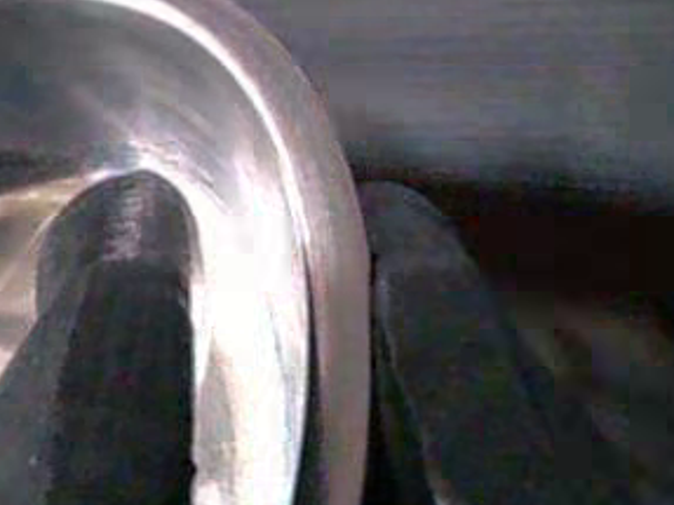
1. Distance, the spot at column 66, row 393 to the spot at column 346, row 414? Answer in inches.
0.9 inches
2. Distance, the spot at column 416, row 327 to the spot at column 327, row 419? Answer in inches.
0.4 inches
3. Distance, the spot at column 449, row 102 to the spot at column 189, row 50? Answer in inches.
10.4 inches
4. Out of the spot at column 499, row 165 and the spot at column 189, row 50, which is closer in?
the spot at column 189, row 50
